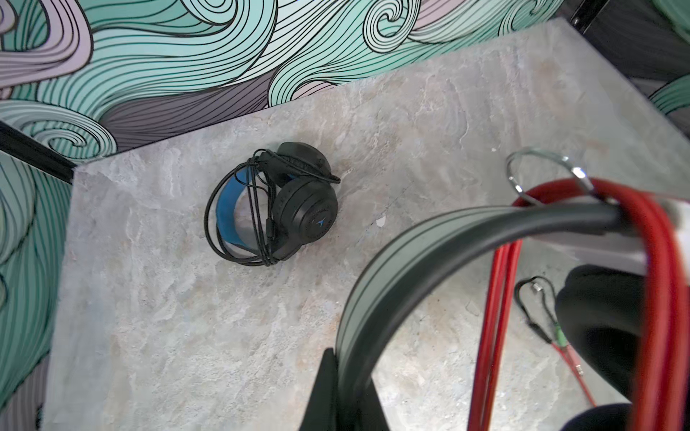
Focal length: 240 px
The surface at <165, 126> is how far from the camera? A rough figure will do.

I'd say 20 inches.

What's the range from the camera to the surface at <610, 397>? A rough figure will do.

Approximately 12 inches.

From where the camera stands, is the surface at <444, 261> or the surface at <548, 111> closer?

The surface at <444, 261> is the nearer one.

Tell me how far into the scene the surface at <473, 349> sits, measured from the camera. A rough figure will do.

Maybe 13 inches.

depth from camera for the surface at <155, 100>
A rough figure will do.

Somewhere near 18 inches.

Determine whether the surface at <181, 272> is located at a distance greater than 7 inches from the camera. Reply YES or NO.

YES

